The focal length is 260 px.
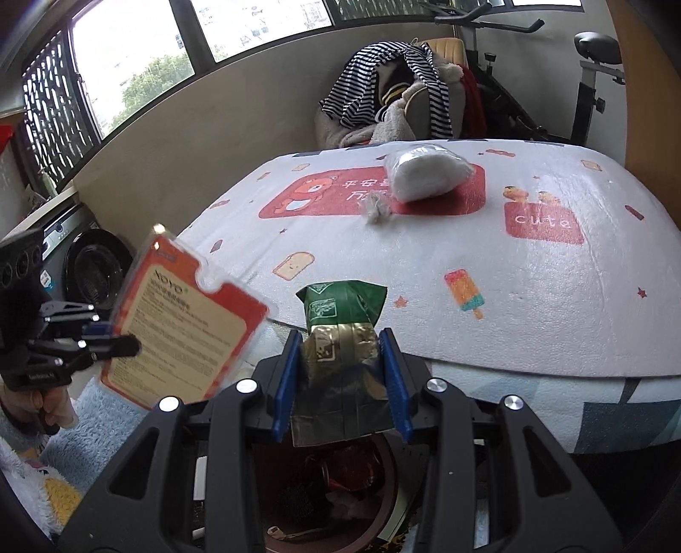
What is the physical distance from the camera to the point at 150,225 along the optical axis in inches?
42.35

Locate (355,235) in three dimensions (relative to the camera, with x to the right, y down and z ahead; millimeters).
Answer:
(17, -43, 302)

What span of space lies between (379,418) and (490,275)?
159mm

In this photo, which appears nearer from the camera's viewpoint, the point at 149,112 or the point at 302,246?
the point at 302,246

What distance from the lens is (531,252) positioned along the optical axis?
0.638 feet

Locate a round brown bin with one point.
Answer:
[383,505]

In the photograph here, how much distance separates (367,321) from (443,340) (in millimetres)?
83

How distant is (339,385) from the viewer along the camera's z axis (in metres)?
0.101

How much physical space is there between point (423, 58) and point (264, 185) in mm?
704

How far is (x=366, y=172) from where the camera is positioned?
0.456 meters

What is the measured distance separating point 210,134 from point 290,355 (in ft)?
4.095

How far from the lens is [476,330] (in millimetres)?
164

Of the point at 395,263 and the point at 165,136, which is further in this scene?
the point at 165,136

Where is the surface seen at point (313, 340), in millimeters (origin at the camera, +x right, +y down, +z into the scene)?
(-11, 29, 109)

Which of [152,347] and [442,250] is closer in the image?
[152,347]

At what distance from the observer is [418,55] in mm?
641

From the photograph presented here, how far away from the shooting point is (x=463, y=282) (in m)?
0.201

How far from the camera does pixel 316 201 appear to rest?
417 millimetres
